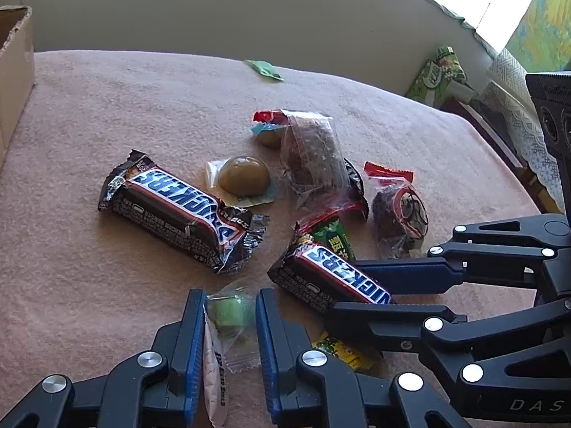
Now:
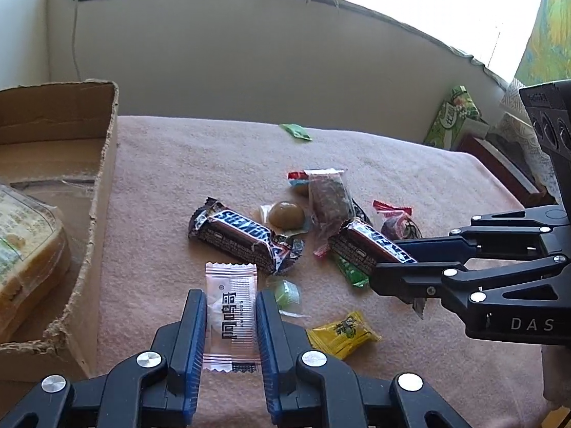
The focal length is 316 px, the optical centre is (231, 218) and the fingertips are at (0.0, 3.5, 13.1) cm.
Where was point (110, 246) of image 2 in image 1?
out of view
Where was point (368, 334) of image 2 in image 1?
[351, 356]
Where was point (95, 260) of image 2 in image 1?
out of view
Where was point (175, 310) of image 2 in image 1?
[70, 327]
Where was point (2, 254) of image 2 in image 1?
out of view
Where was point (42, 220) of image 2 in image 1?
out of view
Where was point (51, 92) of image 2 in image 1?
out of view
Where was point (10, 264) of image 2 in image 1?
out of view
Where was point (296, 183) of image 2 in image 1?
[262, 130]
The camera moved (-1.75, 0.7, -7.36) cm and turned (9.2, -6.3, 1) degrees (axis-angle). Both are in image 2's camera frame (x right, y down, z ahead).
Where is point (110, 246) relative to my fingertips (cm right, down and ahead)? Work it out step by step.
In image 1: out of view, so can't triangulate
Depth by eye ≈ 20.6 cm
Right of the camera ≈ -8.4 cm
Down from the camera ≈ 1.9 cm
Offset = (right, down, depth) - fingertips = (-8.4, 1.9, 20.6) - (0.0, 3.5, 13.1) = (-8.4, -1.6, 7.5) cm
Would closing now pinch that exact spot? no
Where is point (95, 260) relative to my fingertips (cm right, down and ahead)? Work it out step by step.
In image 1: out of view, so can't triangulate
Depth by eye ≈ 14.5 cm
Right of the camera ≈ -6.7 cm
Down from the camera ≈ 2.1 cm
Offset = (right, down, depth) - fingertips = (-6.7, 2.1, 14.5) - (0.0, 3.5, 13.1) = (-6.7, -1.4, 1.4) cm
Would closing now pinch that exact spot? no
